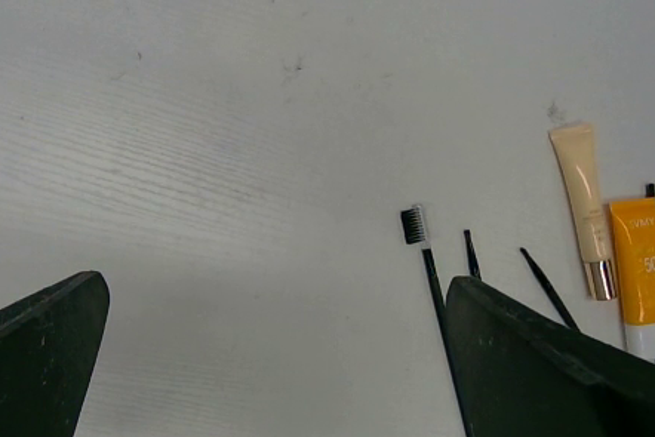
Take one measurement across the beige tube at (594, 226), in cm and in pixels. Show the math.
True size ≈ 12.8 cm
Edges: (569, 125), (613, 297)
Apparent size = √((613 − 569)² + (297 − 125)²) = 178 px
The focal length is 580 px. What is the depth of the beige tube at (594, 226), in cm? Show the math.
Depth = focal length × true size / apparent size = 580 × 12.8 / 178 = 41.7 cm
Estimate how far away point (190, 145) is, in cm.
33.7
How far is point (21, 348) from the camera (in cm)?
10.6
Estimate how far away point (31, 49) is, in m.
0.314
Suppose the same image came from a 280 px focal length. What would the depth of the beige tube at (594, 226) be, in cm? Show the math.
Depth = focal length × true size / apparent size = 280 × 12.8 / 178 = 20.1 cm
